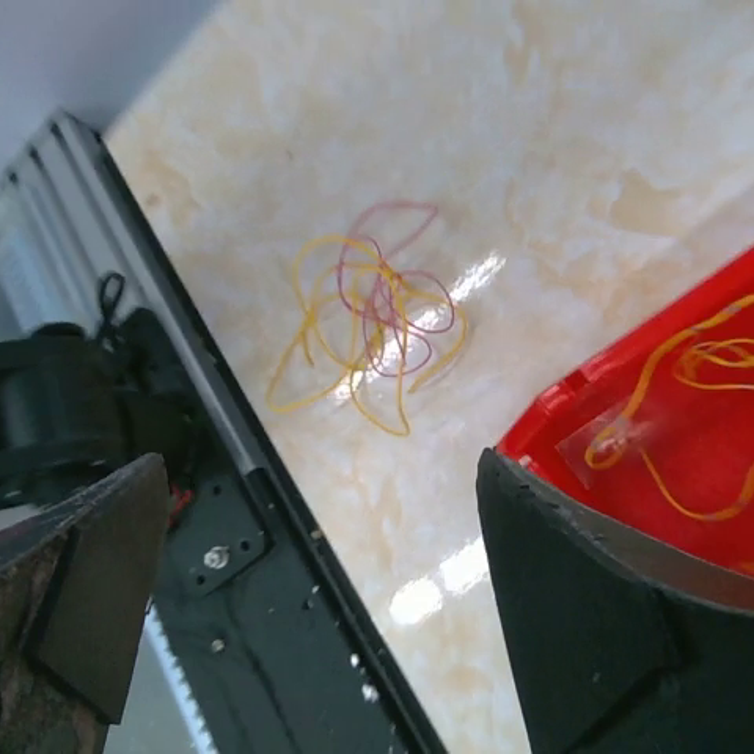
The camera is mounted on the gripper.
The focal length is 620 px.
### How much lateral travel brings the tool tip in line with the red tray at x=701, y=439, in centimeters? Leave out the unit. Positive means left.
-16.9

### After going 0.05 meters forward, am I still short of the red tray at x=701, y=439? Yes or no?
yes

